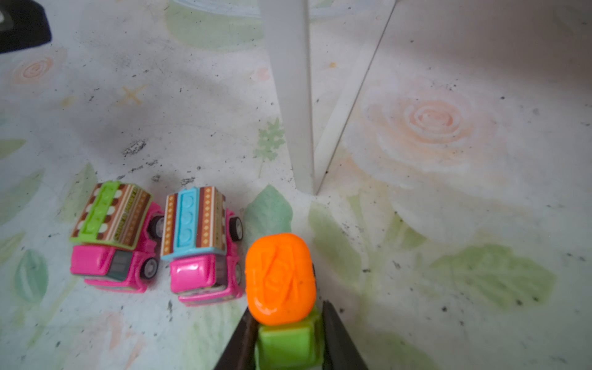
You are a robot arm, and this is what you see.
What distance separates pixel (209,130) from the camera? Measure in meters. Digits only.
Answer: 0.158
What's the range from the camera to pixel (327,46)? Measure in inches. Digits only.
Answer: 7.2
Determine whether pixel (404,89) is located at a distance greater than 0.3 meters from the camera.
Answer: Nope.
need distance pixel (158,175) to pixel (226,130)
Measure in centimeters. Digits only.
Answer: 5.6
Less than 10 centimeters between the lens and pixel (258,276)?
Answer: Yep.
